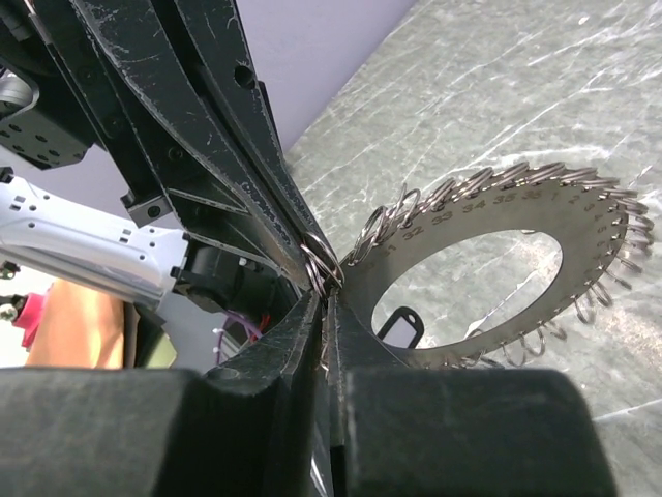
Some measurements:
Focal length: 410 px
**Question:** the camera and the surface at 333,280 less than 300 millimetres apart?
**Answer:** yes

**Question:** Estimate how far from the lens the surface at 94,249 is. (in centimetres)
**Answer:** approx. 44.0 centimetres

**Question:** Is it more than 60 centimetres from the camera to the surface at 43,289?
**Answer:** yes

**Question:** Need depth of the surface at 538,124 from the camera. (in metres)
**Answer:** approx. 0.426 metres

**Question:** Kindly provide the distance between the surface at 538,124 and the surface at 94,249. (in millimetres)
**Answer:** approx. 495 millimetres

